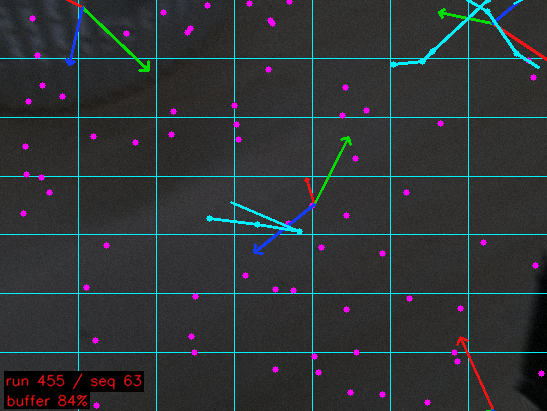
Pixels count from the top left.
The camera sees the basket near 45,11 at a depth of 17.9 centimeters.
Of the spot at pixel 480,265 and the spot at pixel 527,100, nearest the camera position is the spot at pixel 480,265.
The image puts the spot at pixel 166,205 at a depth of 21.3 centimeters.
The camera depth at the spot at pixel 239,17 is 26.5 centimeters.
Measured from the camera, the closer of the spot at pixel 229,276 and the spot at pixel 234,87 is the spot at pixel 229,276.
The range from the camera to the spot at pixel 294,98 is 24.5 centimeters.
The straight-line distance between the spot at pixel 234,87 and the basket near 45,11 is 8.7 centimeters.
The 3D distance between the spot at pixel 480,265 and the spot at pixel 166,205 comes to 11.7 centimeters.
